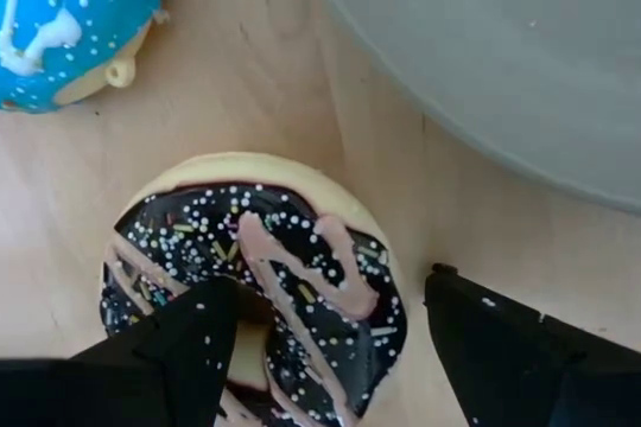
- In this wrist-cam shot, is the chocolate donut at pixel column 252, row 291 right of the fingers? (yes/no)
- no
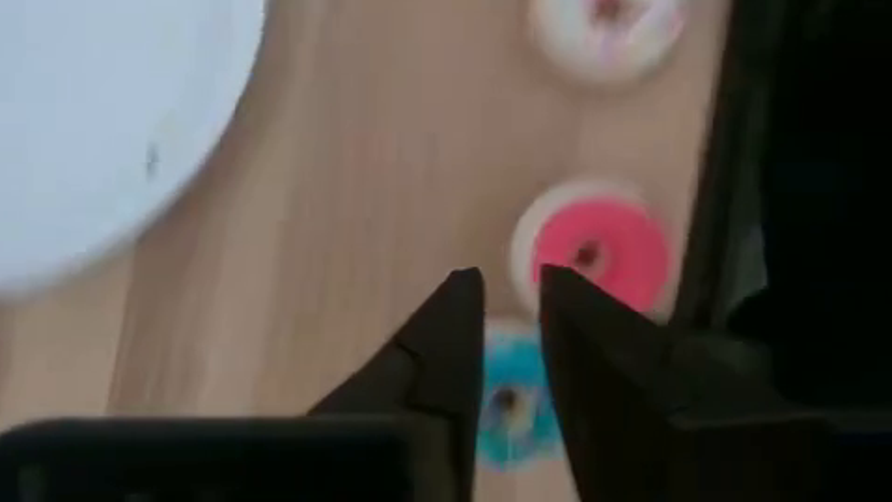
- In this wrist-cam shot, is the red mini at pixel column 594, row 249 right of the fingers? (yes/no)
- yes
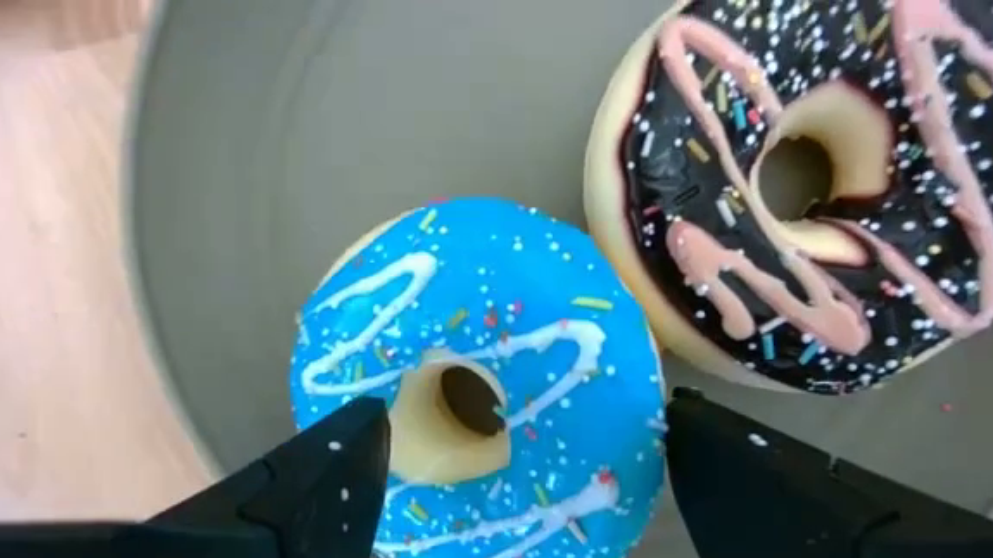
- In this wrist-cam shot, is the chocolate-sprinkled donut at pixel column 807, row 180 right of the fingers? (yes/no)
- yes
